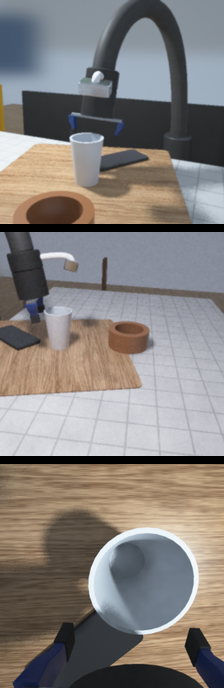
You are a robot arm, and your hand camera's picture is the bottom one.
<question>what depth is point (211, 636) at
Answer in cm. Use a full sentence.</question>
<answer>From the viewpoint of this photo, point (211, 636) is 22.0 cm away.</answer>
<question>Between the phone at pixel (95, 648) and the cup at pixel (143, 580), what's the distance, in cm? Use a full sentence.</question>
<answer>The distance separating the phone at pixel (95, 648) and the cup at pixel (143, 580) is roughly 11.2 cm.</answer>
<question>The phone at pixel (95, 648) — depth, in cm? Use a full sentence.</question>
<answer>The z-distance from the camera to the phone at pixel (95, 648) is 20.9 cm.</answer>
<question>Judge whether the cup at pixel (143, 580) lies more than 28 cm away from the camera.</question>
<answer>No</answer>
